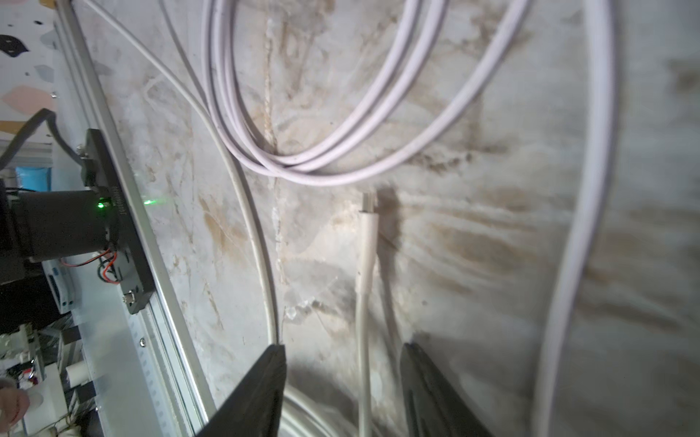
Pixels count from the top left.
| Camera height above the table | 8.7 cm |
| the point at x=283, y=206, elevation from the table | 0.0 cm |
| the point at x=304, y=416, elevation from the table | 1.6 cm |
